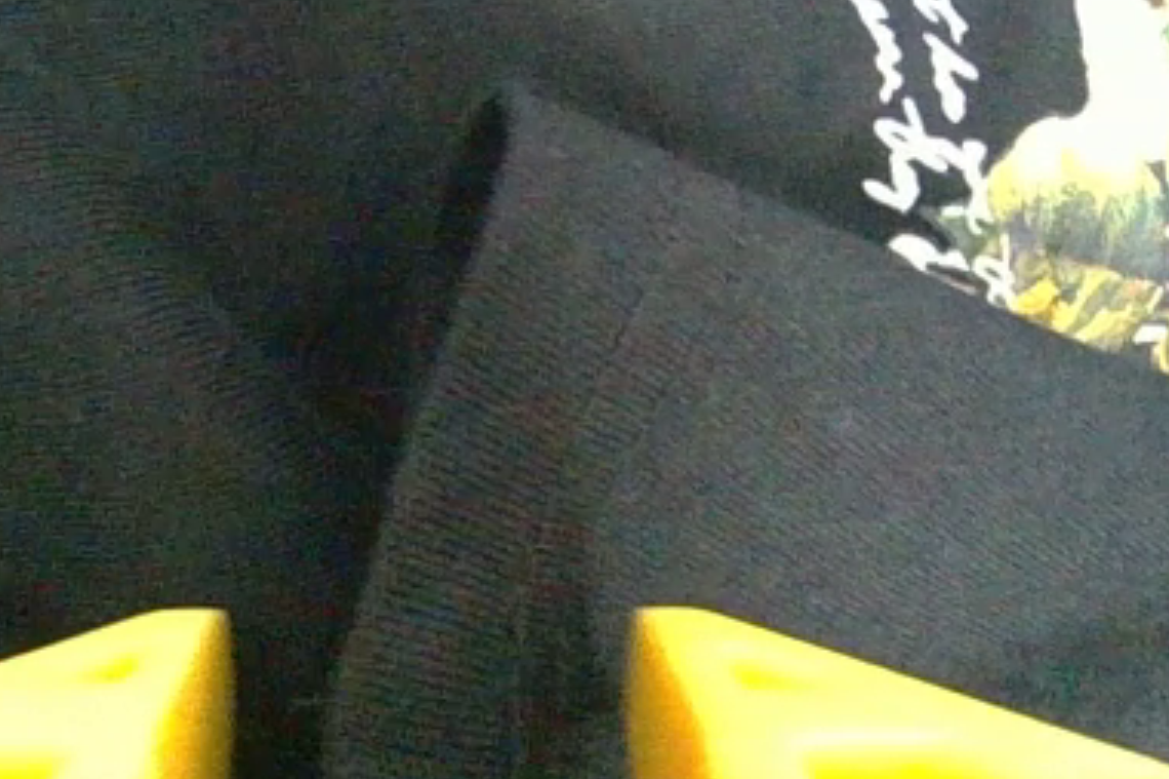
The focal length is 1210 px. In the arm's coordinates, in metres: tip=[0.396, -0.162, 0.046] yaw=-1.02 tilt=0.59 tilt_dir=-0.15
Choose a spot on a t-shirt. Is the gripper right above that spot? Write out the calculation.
T-shirt: at (429, 81)
Going straight down, the gripper lands at: (429, 678)
Error right in the image ≈ 0.011 m
Error up in the image ≈ 0.049 m
Image right, in the arm's axes = (cos(yaw), sin(yaw)) = (cos(-1.02), sin(-1.02)) = (0.523, -0.852)
Image up, in the arm's axes = (-sin(yaw), cos(yaw)) = (0.852, 0.523)
Move = error right × image right + error up × image up = 0.011 × (0.523, -0.852) + 0.049 × (0.852, 0.523) = (0.048, 0.016) m
New position = tip + move = (0.396, -0.162) + (0.048, 0.016) = (0.444, -0.146) m
Length of the move = √(0.048² + 0.016²) = 0.051 m
Lined up (within 0.02 m)? 0.051 ≥ 0.02, so no
